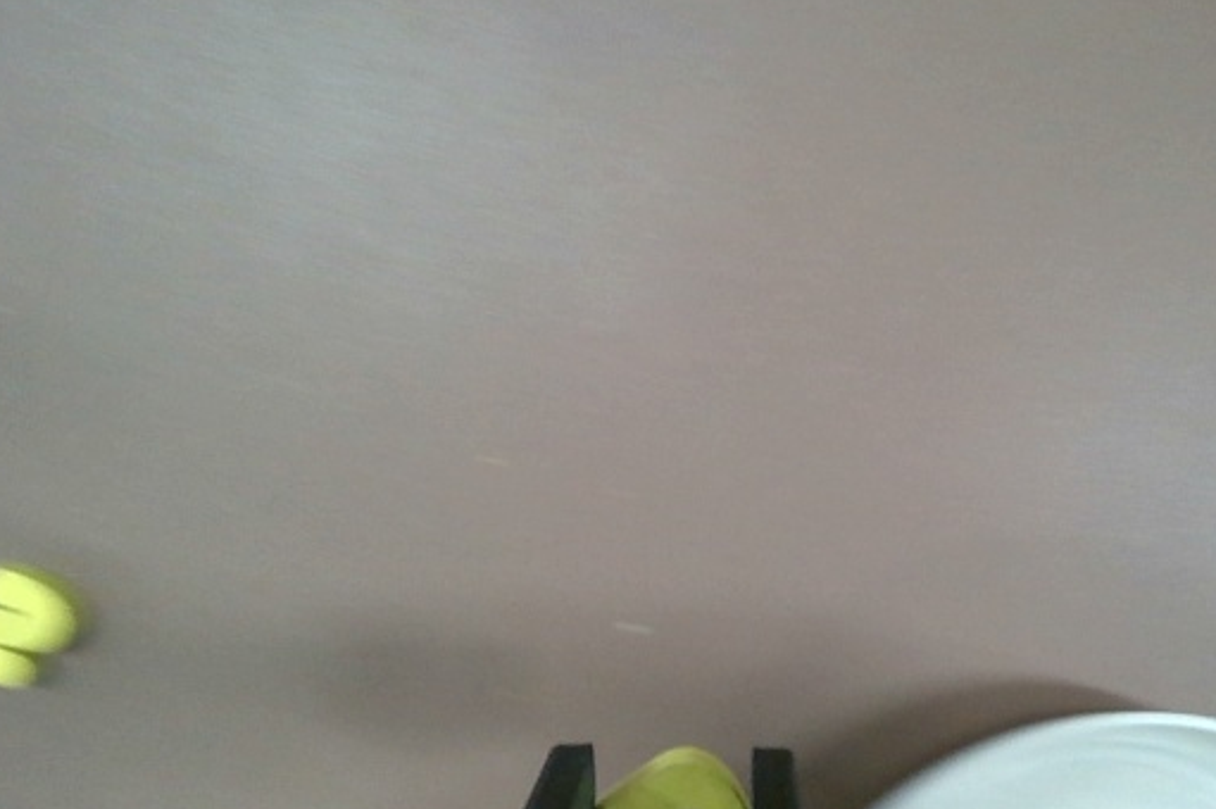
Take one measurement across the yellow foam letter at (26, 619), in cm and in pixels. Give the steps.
Actual span ≈ 2.8 cm
Edges: (26, 567), (26, 686)
Apparent span = 686 − 567 = 119 px
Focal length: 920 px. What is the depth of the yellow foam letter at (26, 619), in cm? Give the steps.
Distance = focal length × actual span ÷ apparent span = 920 × 2.8 ÷ 119 = 21.6 cm
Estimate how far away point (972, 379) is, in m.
0.240
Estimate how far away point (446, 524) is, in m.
0.223
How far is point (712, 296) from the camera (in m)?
0.230
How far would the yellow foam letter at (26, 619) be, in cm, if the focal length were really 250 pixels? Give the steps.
Distance = focal length × actual span ÷ apparent span = 250 × 2.8 ÷ 119 = 5.9 cm
